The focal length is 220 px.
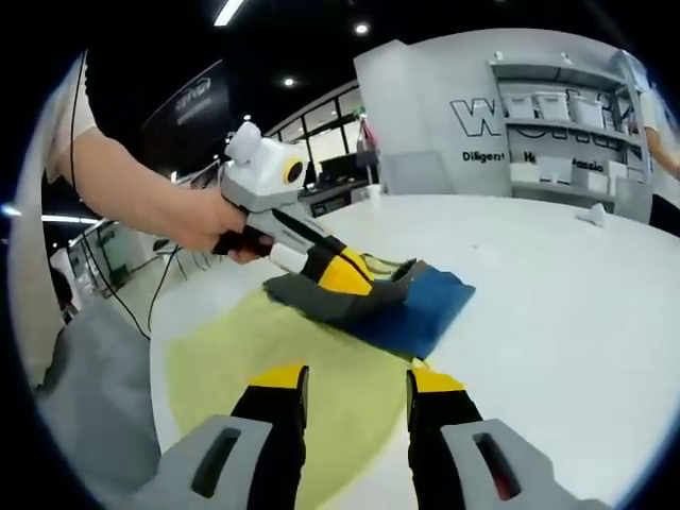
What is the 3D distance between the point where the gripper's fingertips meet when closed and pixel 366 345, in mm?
117

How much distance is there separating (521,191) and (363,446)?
246.6 cm

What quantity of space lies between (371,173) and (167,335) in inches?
108.37

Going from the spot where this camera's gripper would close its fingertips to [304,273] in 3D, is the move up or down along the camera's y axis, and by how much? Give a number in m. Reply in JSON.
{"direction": "up", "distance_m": 0.049}

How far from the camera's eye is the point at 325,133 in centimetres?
378.3

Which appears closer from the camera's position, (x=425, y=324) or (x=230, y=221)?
(x=230, y=221)

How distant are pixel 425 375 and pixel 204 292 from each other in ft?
1.870

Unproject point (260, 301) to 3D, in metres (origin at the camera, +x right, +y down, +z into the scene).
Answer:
(-0.162, 0.062, 0.372)

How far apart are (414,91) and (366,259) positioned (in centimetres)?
265.1

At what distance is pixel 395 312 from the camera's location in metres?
0.276

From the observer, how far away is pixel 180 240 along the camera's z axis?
194 millimetres

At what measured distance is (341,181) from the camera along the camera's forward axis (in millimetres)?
2759

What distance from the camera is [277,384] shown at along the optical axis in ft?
0.274

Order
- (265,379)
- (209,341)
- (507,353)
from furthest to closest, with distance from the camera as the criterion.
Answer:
(209,341)
(507,353)
(265,379)

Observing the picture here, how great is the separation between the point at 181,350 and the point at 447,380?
0.392 metres

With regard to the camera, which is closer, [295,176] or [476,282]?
[295,176]

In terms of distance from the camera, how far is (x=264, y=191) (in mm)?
177

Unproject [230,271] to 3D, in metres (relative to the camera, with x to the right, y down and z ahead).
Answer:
(-0.352, 0.015, 0.580)

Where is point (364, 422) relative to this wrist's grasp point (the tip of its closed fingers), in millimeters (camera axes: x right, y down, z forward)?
(-1, 75, 27)

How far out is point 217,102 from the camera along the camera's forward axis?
0.565 meters

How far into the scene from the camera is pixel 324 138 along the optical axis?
3.860m

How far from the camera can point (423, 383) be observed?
0.085 m

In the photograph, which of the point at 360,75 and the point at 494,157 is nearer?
the point at 494,157

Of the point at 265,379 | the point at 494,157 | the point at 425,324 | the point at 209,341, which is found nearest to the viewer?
the point at 265,379

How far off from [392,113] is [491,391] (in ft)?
9.496

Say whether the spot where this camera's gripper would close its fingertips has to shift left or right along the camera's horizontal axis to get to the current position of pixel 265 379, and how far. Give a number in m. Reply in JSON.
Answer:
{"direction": "left", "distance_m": 0.050}

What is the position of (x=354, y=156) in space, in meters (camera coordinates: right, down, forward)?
(0.034, -1.827, 3.435)
